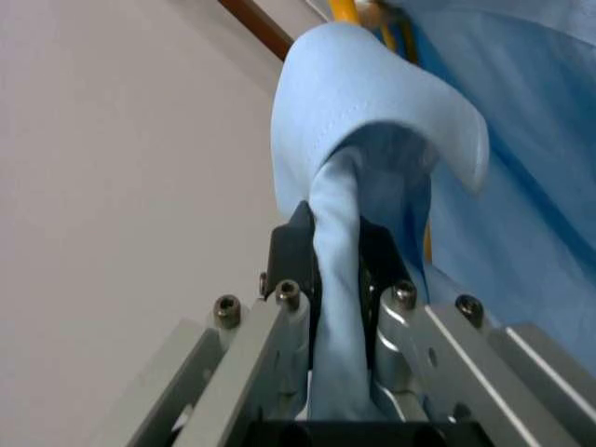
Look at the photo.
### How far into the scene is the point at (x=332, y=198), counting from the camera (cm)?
12.0 centimetres

